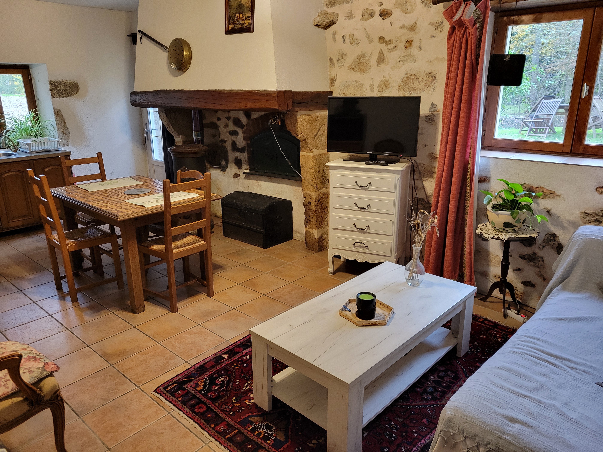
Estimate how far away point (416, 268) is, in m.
2.60
